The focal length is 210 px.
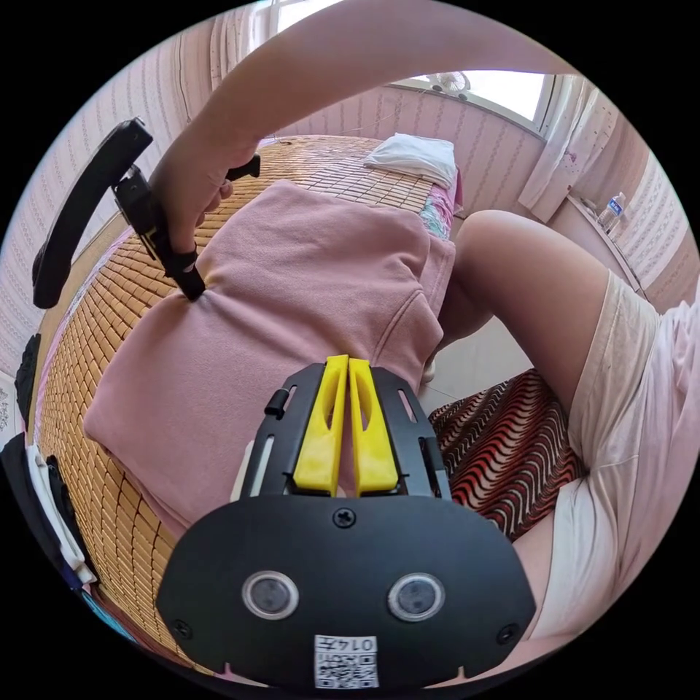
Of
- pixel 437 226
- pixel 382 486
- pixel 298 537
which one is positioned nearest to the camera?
pixel 298 537

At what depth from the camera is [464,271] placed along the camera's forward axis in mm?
319

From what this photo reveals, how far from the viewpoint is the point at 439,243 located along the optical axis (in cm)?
30.1

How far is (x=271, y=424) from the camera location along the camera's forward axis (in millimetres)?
77

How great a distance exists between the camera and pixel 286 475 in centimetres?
6.1

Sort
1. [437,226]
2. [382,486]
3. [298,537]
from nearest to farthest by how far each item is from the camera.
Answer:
1. [298,537]
2. [382,486]
3. [437,226]

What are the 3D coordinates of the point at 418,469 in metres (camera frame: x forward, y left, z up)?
(0.064, -0.022, -0.039)

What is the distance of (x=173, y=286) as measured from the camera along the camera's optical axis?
0.724 ft

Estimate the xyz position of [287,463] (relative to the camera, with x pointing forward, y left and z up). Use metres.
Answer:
(0.064, 0.023, -0.037)

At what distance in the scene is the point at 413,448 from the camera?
0.07 m

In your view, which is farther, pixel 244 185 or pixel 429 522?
pixel 244 185

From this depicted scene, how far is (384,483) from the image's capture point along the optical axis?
0.06 metres

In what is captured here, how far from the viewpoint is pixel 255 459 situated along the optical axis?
0.211 feet

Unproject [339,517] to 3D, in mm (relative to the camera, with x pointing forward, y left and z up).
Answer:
(47, 4, -45)

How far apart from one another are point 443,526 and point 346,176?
66.2cm

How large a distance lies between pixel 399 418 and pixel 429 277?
10.17 inches

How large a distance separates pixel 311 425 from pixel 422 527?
0.06 metres

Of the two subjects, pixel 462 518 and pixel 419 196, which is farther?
pixel 419 196

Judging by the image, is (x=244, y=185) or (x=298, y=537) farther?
(x=244, y=185)

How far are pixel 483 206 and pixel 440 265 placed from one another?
1.63 metres

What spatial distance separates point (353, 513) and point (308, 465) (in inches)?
0.97

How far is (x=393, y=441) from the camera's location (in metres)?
0.07

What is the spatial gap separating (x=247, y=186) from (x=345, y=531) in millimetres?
722
